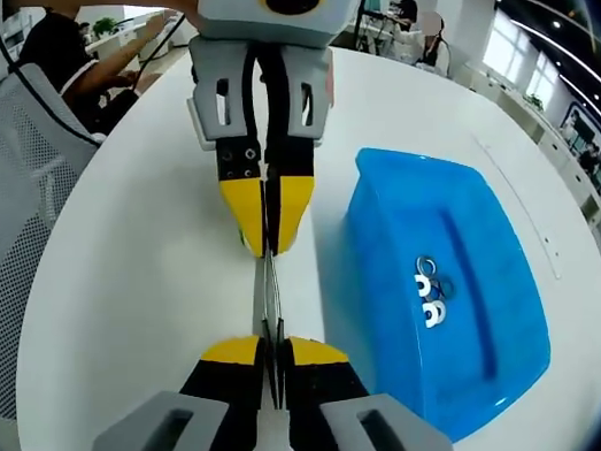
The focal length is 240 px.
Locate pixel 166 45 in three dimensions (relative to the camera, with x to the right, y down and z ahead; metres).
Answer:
(-2.118, -3.013, 2.723)

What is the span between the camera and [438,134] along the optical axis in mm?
304

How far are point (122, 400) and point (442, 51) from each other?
2.48m

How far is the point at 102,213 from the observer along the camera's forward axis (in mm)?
150

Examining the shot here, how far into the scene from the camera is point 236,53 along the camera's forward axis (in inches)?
3.99

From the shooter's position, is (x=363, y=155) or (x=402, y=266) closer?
(x=402, y=266)

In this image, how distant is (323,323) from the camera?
0.13 meters

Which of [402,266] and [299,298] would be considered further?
[299,298]

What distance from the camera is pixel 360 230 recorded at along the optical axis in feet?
0.50

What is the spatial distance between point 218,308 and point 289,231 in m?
0.06

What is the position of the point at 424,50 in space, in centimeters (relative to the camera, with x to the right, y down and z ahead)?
(114.7, -153.9, 152.6)

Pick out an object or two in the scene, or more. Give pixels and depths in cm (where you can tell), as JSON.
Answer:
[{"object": "container", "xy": [482, 374]}, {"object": "tweezers", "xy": [269, 293], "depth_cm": 13.6}]

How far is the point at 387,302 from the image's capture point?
0.11 meters

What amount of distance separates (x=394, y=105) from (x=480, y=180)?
234mm

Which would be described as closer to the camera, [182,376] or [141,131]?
[182,376]

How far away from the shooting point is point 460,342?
127mm

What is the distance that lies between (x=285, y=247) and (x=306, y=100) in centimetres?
8.6

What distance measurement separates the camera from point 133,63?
7.122ft
